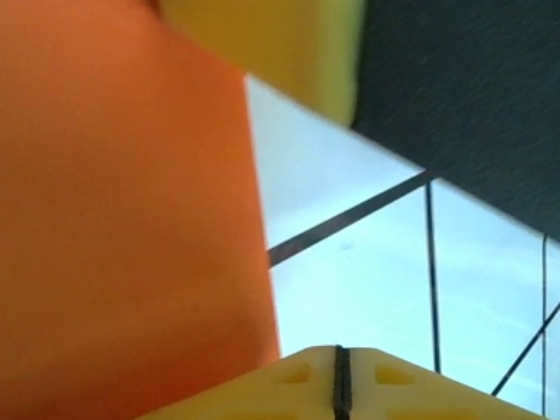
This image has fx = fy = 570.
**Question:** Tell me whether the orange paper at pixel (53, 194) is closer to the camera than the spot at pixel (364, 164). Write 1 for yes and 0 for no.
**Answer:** 1

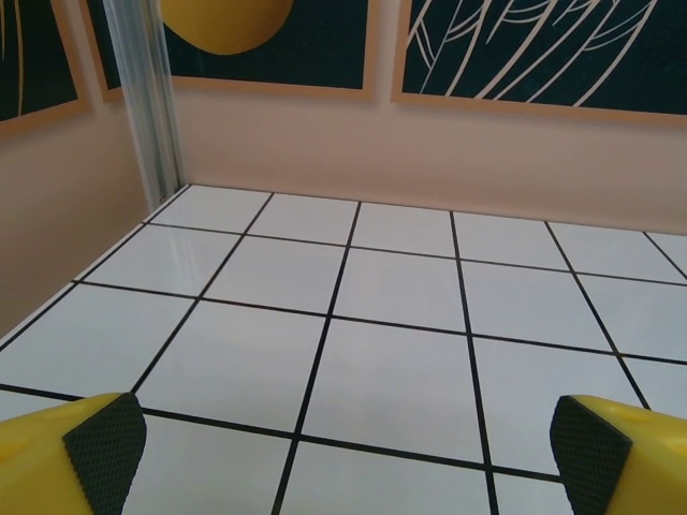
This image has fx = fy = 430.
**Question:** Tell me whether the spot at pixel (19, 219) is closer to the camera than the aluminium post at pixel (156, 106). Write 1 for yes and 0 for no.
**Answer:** 1

